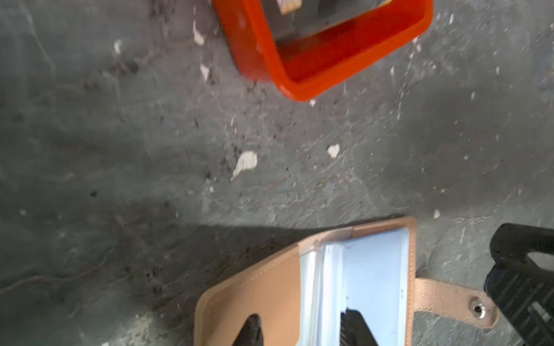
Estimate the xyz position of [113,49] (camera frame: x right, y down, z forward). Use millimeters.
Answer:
(-55, -39, 111)

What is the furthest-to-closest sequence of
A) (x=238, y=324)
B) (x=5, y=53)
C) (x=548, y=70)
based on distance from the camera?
(x=548, y=70), (x=238, y=324), (x=5, y=53)

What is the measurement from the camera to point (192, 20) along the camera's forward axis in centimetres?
12.3

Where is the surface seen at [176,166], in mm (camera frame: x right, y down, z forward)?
(-38, -3, 125)

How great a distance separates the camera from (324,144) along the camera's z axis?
16.3cm

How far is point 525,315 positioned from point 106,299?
0.512 feet

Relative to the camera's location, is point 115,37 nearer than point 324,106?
Yes

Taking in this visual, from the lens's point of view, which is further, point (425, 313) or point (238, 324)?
point (425, 313)

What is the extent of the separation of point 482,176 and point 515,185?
0.074 meters

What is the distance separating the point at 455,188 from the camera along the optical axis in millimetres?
237

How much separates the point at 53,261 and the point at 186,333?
0.055m

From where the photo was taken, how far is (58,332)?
4.38 inches

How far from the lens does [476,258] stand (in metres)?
0.266

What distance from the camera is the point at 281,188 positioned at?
15.1 centimetres

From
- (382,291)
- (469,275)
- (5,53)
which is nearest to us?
(5,53)

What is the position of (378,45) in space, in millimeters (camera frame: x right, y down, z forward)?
(41, -48, 122)

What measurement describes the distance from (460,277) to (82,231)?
0.870 feet

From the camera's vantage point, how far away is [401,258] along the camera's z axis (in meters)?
0.194

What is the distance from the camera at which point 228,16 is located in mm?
120

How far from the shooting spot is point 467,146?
24.3cm

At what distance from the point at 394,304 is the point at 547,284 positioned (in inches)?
3.70

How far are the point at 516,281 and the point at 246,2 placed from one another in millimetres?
139

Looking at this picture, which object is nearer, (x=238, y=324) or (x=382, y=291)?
(x=238, y=324)
